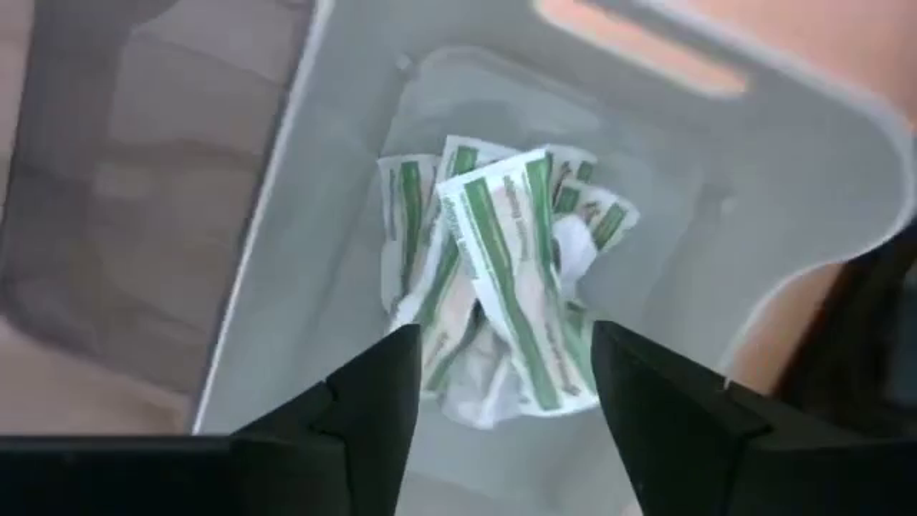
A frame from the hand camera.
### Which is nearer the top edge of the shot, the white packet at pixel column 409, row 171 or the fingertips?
The white packet at pixel column 409, row 171.

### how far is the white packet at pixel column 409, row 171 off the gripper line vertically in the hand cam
Up 0.026 meters.

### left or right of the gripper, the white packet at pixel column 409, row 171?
Left.

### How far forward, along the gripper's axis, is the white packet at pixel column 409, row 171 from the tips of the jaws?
About 0.080 meters.

